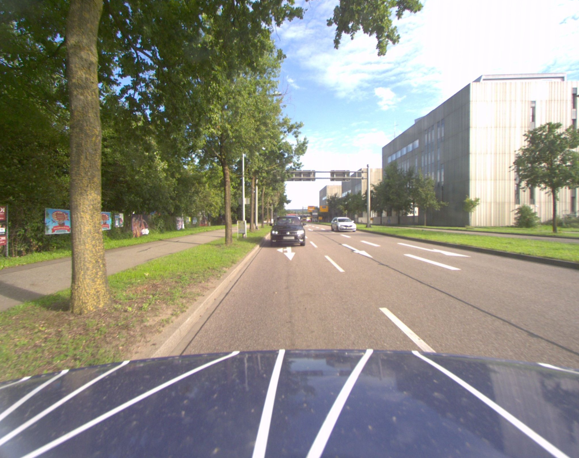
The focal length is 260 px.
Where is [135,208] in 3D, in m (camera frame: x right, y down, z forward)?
(-10.53, -1.41, 17.26)

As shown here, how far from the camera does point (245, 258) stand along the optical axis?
970 centimetres

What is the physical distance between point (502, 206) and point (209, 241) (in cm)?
4766

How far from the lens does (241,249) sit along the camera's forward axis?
12163 mm

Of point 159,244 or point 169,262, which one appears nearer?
point 169,262

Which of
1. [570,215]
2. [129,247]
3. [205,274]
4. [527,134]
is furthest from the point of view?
[570,215]

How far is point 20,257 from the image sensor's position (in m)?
8.85

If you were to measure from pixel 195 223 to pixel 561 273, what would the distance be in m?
40.3

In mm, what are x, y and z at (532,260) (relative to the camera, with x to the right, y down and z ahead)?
(7697, 974, 8500)

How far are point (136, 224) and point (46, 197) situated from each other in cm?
1022

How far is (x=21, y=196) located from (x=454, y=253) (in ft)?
54.3

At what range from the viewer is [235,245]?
13.0 meters

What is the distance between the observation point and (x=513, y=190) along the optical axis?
4273 centimetres

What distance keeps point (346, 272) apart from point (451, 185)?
161ft

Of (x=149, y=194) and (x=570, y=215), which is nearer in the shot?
(x=149, y=194)

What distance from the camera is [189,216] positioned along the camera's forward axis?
3767 cm

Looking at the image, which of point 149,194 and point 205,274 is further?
point 149,194

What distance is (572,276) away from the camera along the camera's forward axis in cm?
705

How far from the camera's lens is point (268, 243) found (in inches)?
644

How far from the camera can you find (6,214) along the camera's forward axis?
805 centimetres

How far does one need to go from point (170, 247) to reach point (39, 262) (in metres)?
5.34

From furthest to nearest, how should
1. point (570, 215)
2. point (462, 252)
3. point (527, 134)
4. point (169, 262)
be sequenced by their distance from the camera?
point (570, 215) > point (527, 134) > point (462, 252) > point (169, 262)

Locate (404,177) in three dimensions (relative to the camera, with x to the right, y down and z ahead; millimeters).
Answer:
(23208, -10473, 52783)
